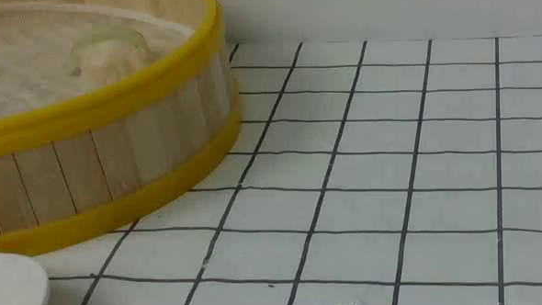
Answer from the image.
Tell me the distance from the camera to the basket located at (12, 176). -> 42.2 centimetres from the camera.
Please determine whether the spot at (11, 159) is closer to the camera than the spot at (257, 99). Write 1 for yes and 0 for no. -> 1
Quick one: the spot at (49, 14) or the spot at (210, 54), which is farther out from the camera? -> My answer is the spot at (49, 14).
